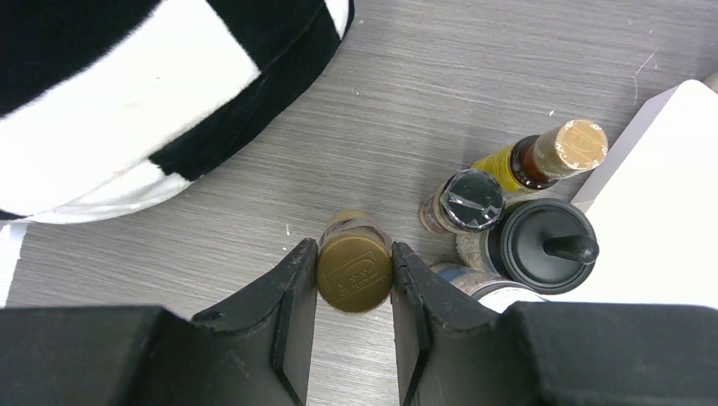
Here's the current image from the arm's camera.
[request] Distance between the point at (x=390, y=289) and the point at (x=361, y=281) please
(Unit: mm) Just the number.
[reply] 11
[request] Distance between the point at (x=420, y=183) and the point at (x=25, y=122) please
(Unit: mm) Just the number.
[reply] 275
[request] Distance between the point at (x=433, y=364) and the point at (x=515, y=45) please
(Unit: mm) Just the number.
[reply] 371
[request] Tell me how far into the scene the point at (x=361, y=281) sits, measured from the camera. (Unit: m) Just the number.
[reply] 0.13
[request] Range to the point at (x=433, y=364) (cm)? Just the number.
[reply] 6
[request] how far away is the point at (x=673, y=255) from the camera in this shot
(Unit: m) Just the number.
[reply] 0.30
